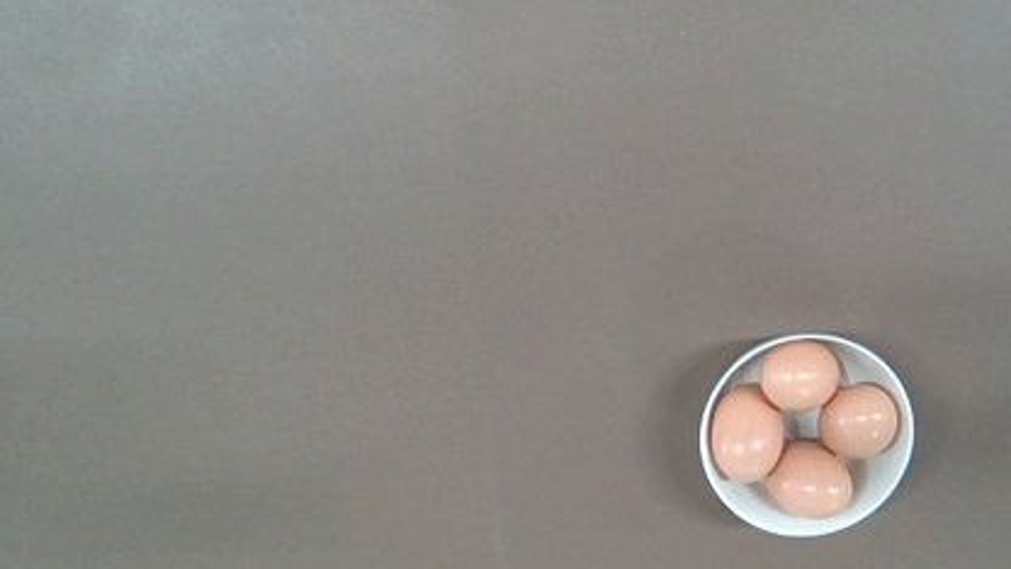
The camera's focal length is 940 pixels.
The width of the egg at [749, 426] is 4.0cm.
